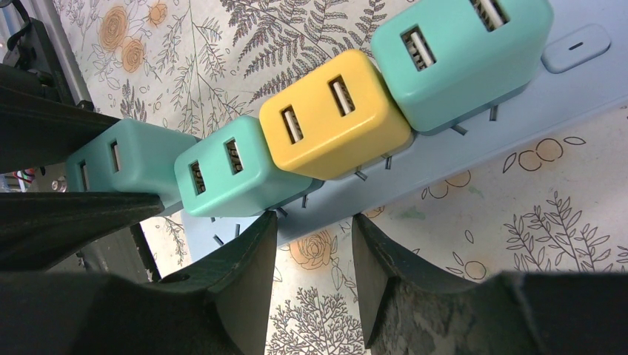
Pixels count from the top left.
Could you estimate how far the spot at (x=264, y=228) is from the camera?
(1) 0.234 m (2) 0.464 m (3) 0.920 m (4) 0.118 m
(4)
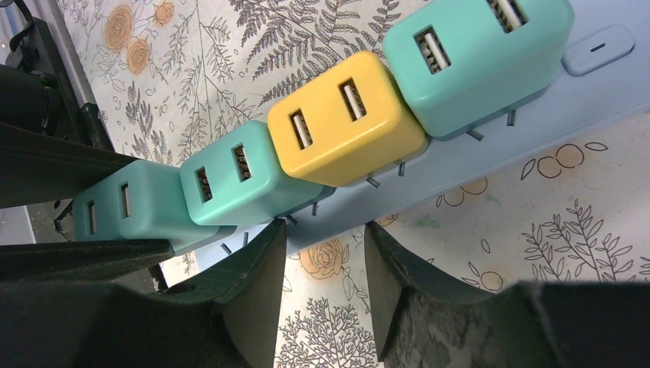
Could you estimate how far the spot at (x=431, y=298) is from the camera?
(1) 0.022 m (2) 0.013 m (3) 0.037 m (4) 0.062 m
(4)
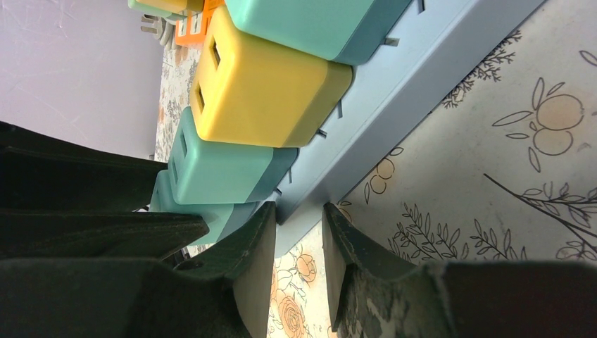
Could you estimate how far the spot at (x=472, y=73) is from the camera?
(1) 0.100 m (2) 0.216 m
(1)
